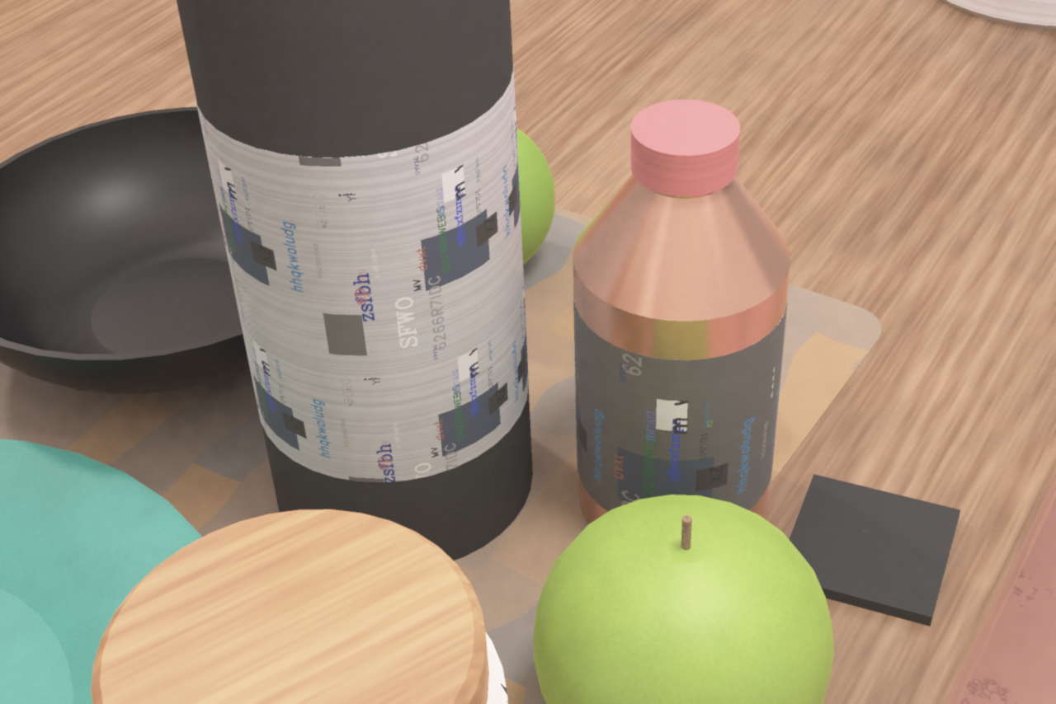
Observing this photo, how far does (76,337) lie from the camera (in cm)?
57.3

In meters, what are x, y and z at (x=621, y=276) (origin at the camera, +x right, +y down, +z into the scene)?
(0.026, -0.021, 0.421)

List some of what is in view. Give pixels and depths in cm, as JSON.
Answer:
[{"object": "bowl", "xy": [117, 260], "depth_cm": 61.2}]

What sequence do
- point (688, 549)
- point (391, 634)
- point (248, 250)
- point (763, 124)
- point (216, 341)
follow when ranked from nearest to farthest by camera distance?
point (391, 634), point (688, 549), point (248, 250), point (216, 341), point (763, 124)

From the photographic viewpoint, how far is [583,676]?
1.237ft

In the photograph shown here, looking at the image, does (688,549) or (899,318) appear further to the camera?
(899,318)

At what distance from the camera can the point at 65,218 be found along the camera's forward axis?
61.1 cm

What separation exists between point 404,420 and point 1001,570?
19.4 centimetres

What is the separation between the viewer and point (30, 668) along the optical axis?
449 millimetres

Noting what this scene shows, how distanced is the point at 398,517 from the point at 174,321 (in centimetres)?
16.3

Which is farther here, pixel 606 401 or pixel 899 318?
pixel 899 318

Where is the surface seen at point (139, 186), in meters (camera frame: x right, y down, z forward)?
(-0.162, -0.069, 0.625)

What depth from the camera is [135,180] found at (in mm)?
625

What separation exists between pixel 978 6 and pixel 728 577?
0.475m

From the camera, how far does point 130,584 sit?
0.464 meters

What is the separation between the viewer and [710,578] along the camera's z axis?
1.231 feet

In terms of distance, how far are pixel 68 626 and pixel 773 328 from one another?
0.762ft

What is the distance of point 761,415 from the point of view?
0.451 m
